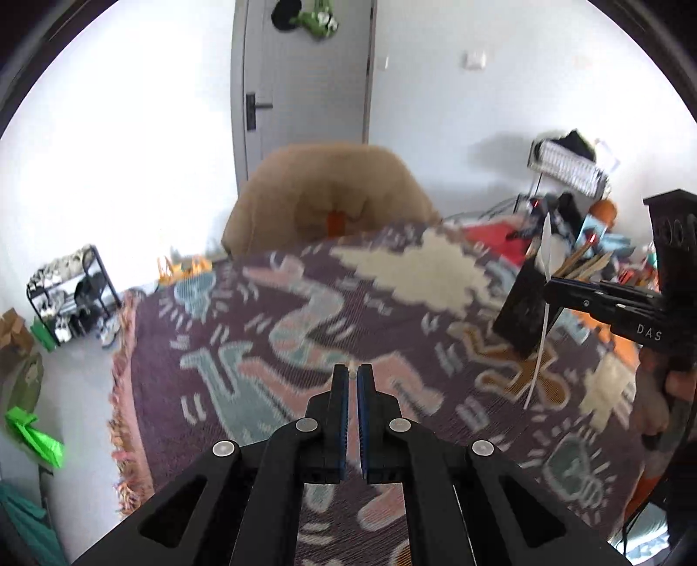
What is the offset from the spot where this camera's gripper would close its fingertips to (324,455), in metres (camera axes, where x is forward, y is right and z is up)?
(-0.063, -0.007, -0.008)

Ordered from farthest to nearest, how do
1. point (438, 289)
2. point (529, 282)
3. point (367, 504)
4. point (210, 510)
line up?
1. point (438, 289)
2. point (529, 282)
3. point (367, 504)
4. point (210, 510)

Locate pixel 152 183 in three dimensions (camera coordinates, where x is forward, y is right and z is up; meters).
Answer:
(1.101, -1.123, 0.680)

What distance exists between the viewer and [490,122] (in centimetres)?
80.4

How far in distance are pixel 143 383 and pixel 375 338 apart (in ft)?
0.995

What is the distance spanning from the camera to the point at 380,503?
0.607 feet

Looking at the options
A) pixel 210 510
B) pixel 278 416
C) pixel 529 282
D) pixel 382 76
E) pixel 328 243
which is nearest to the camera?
pixel 210 510

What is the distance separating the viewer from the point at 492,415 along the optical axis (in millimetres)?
251

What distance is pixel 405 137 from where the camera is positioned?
50.35 inches

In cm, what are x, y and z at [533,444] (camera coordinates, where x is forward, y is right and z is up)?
(21.6, 20.4, -15.8)

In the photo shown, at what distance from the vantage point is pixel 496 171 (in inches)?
34.85

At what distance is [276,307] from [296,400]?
0.489ft

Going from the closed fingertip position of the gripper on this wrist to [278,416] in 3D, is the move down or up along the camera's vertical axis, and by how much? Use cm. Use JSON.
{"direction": "down", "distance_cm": 8.0}

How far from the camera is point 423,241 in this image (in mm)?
543

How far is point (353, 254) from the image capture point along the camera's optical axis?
48.4 centimetres

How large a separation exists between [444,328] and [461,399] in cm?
11.2

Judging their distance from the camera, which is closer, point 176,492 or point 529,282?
point 176,492

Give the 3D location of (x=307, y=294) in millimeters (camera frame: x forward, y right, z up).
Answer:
(393, -64, 13)

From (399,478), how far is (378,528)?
6.89 inches

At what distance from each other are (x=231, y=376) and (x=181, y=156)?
1467 millimetres

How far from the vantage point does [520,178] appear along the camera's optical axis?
80.0 cm

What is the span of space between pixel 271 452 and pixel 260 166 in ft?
2.316

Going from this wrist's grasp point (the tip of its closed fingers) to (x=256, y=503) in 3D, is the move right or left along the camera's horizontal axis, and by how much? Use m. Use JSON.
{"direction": "left", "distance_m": 0.020}

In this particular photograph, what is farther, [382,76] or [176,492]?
[382,76]

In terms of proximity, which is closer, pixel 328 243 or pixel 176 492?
pixel 176 492

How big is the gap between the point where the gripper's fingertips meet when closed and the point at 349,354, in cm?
18.4

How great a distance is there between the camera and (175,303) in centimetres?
36.0
